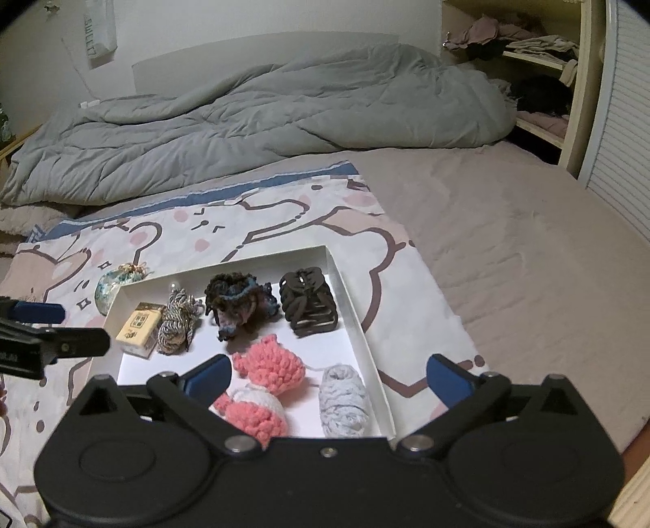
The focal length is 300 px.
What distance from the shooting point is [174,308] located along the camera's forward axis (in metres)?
0.35

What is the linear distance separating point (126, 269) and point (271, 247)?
0.26 m

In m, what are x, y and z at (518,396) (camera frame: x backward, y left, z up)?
(-0.075, -0.057, -0.035)

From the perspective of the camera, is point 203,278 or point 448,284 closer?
point 203,278

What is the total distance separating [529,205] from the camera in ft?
1.90

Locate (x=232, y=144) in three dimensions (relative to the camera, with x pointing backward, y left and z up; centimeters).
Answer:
(-74.9, 27.7, 38.5)

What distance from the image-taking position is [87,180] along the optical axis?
2.061ft

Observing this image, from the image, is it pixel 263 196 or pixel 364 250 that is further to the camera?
pixel 263 196

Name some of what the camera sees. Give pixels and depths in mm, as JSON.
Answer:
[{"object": "brown plastic hair clip", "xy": [308, 302], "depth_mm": 347}, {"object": "shallow white cardboard tray", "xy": [344, 338], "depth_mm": 351}, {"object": "dark fuzzy scrunchie", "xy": [235, 302], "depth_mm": 327}, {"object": "small yellow box", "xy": [138, 327], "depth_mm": 338}]

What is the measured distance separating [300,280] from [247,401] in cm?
16.4

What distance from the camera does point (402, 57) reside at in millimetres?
925

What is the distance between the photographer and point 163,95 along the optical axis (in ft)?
3.14

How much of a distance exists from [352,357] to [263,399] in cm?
12.0

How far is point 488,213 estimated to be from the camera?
22.14 inches

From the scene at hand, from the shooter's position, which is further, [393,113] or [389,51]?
[389,51]

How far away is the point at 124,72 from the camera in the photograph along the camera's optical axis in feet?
2.73

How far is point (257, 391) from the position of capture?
0.845ft

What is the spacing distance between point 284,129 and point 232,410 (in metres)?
0.76
